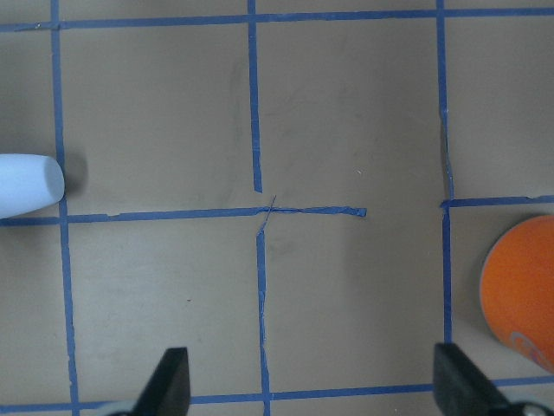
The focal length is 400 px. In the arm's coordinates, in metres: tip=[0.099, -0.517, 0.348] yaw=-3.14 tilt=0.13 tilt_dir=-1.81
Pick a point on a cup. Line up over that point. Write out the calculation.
Cup: at (28, 185)
Spot straight below the gripper: (282, 261)
Gap right in the picture ~ -0.279 m
Gap up in the picture ~ 0.097 m
Picture right, in the arm's axes = (cos(yaw), sin(yaw)) = (cos(-3.14), sin(-3.14)) = (-1.000, -0.002)
Picture up, in the arm's axes = (-sin(yaw), cos(yaw)) = (0.002, -1.000)
Move = gap right * picture right + gap up * picture up = -0.279 * (-1.000, -0.002) + 0.097 * (0.002, -1.000) = (0.279, -0.096) m
Target = tip + move = (0.099, -0.517) + (0.279, -0.096) = (0.378, -0.613) m
Length of the move = sqrt(0.279**2 + (-0.096)**2) = 0.295 m
Lined up before the move (within 0.02 m)? 0.295 >= 0.02, so no
